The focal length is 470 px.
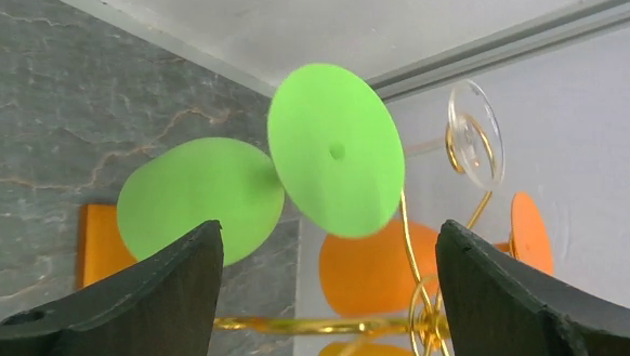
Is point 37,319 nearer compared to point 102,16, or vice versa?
point 37,319

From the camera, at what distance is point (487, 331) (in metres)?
0.099

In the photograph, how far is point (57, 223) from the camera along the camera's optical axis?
0.420 meters

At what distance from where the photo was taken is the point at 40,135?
421 millimetres

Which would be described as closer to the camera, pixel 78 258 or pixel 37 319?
pixel 37 319

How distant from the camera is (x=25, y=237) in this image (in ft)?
1.311

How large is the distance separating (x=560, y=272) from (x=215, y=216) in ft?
1.192

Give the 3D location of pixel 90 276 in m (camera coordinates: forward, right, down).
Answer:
(0.411, -0.193, 0.085)

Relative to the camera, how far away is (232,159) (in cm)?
24.8

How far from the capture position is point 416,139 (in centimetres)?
60.0

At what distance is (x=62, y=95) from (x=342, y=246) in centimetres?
29.3

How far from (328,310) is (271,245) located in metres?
0.122

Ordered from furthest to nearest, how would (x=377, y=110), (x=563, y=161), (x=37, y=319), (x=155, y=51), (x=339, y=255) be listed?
(x=155, y=51), (x=563, y=161), (x=339, y=255), (x=377, y=110), (x=37, y=319)

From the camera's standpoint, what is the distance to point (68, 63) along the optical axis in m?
0.449

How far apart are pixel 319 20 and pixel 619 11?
0.993 ft

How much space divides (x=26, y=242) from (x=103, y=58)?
0.192 meters

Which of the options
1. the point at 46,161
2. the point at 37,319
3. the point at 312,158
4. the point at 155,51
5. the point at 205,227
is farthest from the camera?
the point at 155,51

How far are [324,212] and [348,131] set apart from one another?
3.9cm

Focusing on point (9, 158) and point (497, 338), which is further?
point (9, 158)

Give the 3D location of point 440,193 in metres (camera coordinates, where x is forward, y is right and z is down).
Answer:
(0.558, 0.151, 0.018)

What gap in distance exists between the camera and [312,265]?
63.1 centimetres

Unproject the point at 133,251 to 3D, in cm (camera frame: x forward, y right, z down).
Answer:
(28.1, -10.7, 4.4)

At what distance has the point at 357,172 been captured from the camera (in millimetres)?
200
